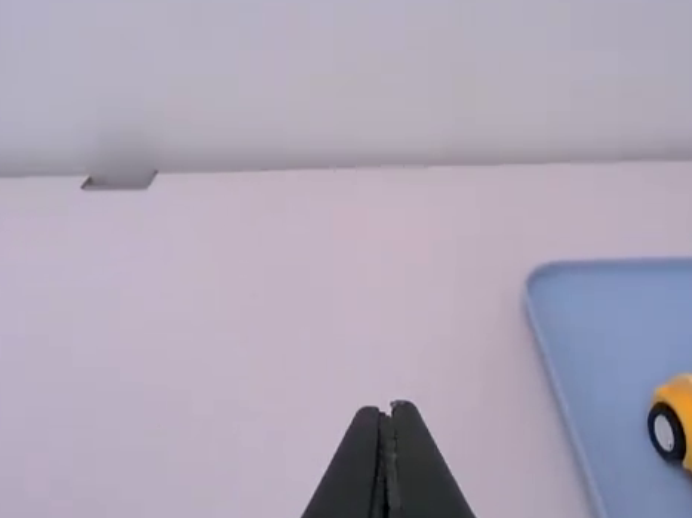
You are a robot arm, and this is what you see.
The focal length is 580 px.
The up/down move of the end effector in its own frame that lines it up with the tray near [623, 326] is 153 millimetres down.
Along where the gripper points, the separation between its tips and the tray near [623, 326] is 242 millimetres.
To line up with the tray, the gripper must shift right.
